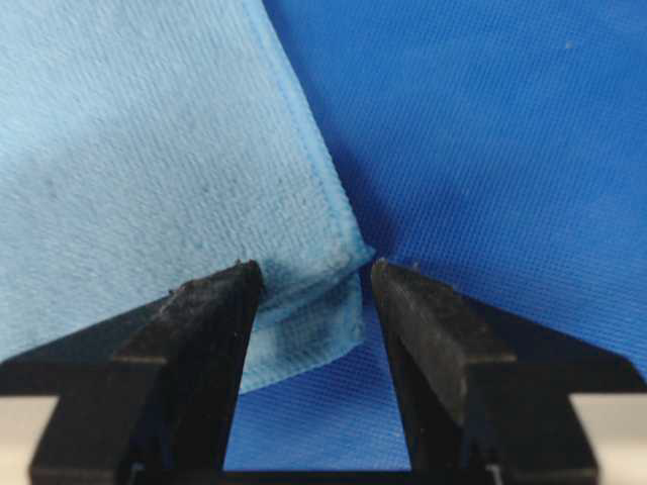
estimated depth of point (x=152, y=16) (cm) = 17.9
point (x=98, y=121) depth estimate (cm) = 17.5
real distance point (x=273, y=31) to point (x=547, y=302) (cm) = 10.3
